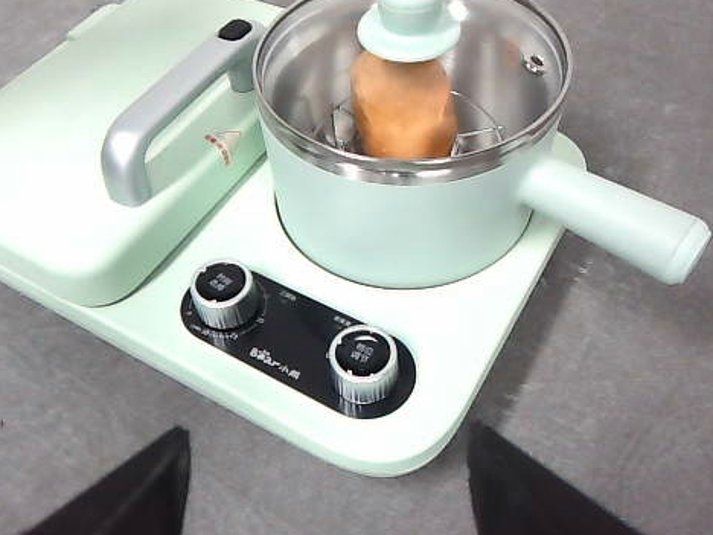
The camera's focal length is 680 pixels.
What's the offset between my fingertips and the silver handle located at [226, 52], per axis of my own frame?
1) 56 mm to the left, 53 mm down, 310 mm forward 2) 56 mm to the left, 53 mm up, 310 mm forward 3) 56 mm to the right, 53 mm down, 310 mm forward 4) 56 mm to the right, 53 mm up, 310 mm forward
2
